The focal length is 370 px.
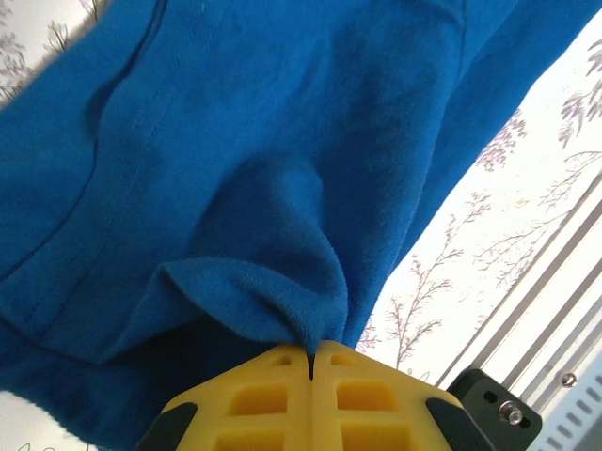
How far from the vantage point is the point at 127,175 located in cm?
14.3

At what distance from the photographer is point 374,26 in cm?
15.6

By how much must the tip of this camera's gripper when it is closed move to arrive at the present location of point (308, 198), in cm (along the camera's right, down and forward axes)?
(0.0, -4.6, 6.4)

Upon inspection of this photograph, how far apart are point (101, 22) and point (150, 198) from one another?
68 mm

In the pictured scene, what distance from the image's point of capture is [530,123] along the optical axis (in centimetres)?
20.4

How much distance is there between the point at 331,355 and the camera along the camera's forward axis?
0.271ft

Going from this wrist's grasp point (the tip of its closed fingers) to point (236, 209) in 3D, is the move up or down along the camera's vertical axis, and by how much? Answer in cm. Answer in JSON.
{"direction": "up", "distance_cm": 4.1}

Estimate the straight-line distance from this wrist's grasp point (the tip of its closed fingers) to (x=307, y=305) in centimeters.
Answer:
1.4

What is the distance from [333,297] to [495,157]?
0.148m

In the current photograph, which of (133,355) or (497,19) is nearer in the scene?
(133,355)

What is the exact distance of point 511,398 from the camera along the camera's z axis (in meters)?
0.234

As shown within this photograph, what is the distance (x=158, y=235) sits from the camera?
14.9 centimetres

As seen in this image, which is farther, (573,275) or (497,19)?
(573,275)

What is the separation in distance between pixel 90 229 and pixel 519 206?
222 millimetres

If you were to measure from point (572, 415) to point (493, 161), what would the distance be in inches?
7.65

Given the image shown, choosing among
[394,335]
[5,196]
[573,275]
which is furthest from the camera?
[573,275]

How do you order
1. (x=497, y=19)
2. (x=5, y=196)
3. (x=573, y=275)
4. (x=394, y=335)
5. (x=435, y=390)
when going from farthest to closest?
(x=573, y=275), (x=394, y=335), (x=497, y=19), (x=5, y=196), (x=435, y=390)

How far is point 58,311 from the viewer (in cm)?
14.7

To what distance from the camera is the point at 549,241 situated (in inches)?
8.73

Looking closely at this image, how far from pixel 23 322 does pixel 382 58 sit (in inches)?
7.15

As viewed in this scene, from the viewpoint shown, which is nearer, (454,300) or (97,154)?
(97,154)

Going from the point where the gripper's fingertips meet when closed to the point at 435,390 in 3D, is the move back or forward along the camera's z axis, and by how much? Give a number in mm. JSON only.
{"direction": "back", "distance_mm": 26}

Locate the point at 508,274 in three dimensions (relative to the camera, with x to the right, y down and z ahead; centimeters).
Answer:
(12.3, 2.9, 22.0)

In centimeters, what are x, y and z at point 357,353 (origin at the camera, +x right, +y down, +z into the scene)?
(1.2, 2.9, 8.3)

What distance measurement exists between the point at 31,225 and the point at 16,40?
7.5 centimetres

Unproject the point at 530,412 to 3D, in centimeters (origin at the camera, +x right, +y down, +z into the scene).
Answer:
(15.0, 12.3, 24.0)

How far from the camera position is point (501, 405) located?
0.234 meters
